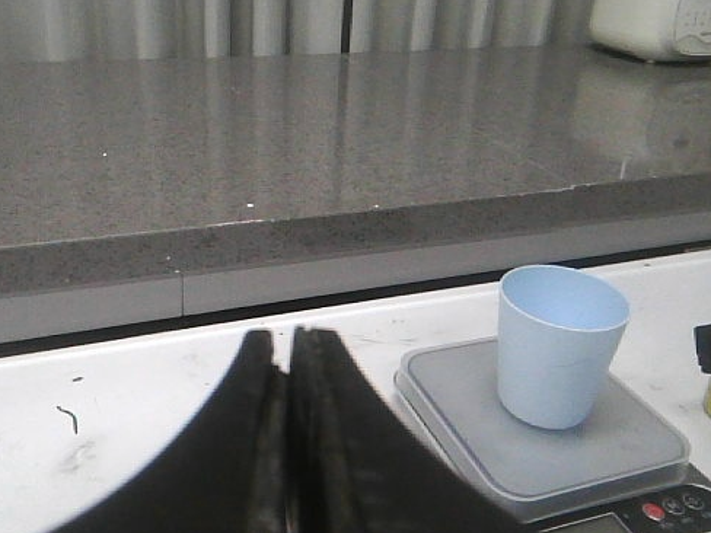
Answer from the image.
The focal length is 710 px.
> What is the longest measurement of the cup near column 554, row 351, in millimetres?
Probably 101 millimetres.
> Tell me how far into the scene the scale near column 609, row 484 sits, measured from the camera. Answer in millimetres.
Approximately 421 millimetres.
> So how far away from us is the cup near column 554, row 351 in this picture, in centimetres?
Approximately 41.7 centimetres.
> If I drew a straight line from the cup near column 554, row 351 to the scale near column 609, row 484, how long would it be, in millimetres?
Straight line: 84 millimetres.
